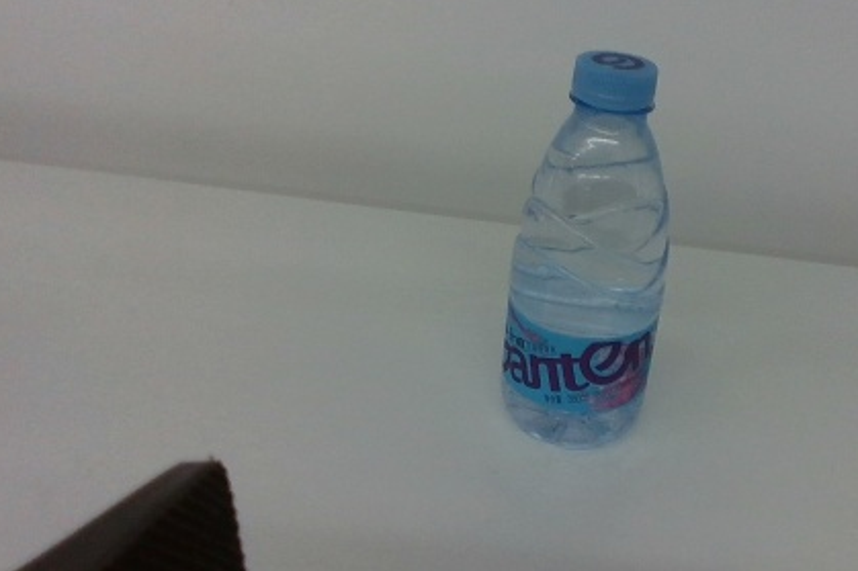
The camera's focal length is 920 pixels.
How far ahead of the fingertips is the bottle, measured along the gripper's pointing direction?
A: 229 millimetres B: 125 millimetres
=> A
